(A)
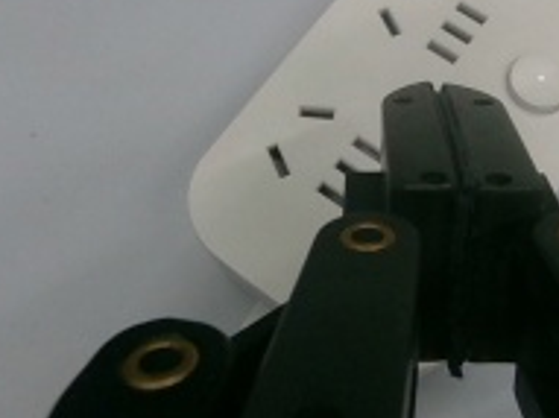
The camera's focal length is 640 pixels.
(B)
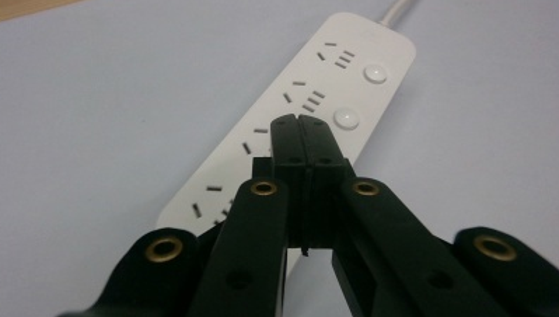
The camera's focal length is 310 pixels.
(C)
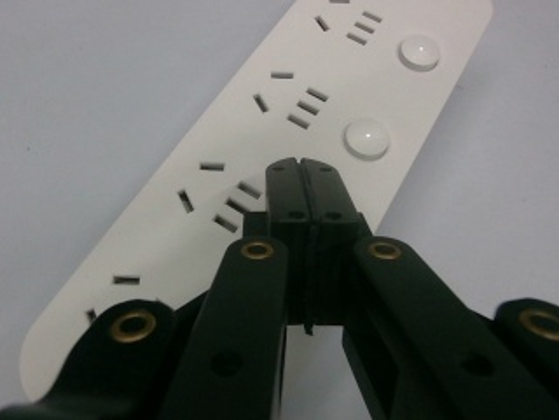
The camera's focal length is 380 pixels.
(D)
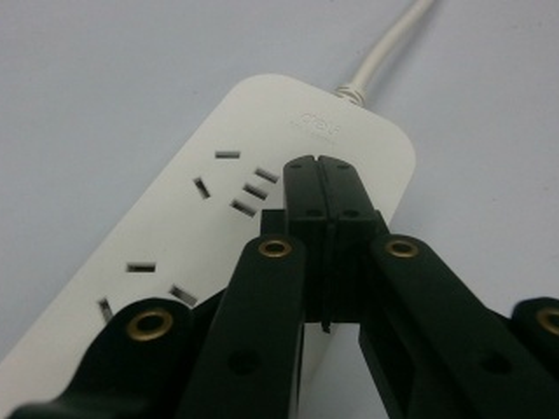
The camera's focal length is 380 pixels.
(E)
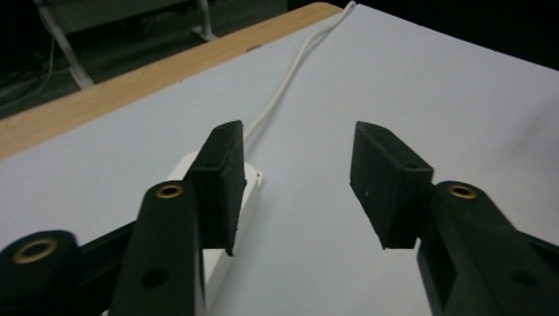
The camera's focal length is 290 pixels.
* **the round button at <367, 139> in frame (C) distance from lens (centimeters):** 12.9
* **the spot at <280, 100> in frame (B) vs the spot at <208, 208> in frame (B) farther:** spot at <280, 100> in frame (B)
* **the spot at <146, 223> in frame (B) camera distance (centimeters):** 17.7
